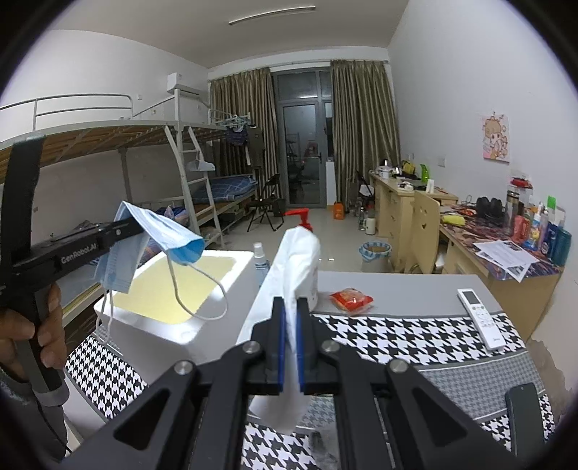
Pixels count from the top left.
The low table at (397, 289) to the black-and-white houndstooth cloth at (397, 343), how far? 0.17 metres
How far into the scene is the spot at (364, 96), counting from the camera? 2.91 metres
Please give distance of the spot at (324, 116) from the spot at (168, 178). 2.76 metres
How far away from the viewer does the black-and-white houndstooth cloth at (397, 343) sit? 0.32 metres
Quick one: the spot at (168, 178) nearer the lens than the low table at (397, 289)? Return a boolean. False
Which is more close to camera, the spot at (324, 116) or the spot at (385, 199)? The spot at (385, 199)
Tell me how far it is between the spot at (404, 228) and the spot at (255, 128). 2.90 metres
